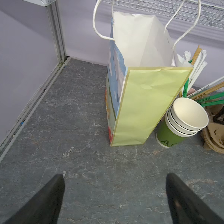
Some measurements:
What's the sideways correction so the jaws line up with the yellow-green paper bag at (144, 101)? right: 64 mm
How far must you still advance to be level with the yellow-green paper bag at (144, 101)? roughly 160 mm
